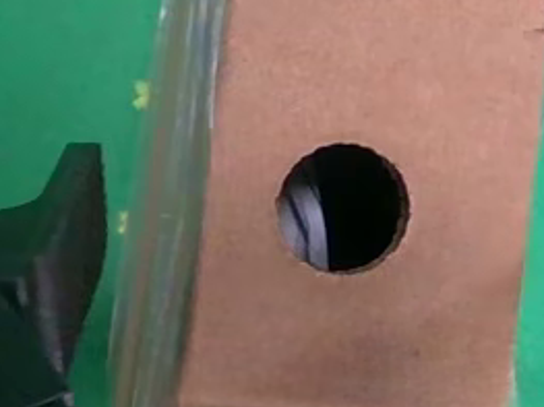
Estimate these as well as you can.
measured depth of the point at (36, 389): 9.5 centimeters
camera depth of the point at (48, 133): 38.8 centimeters
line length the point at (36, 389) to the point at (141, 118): 30.2 centimeters
